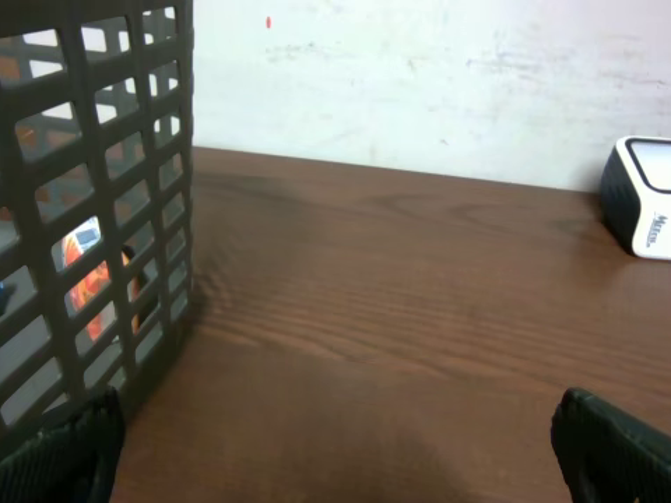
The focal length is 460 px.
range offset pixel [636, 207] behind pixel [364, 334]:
93 millimetres
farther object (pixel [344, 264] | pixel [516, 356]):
Pixel [344, 264]
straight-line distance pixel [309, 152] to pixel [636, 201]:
391 millimetres
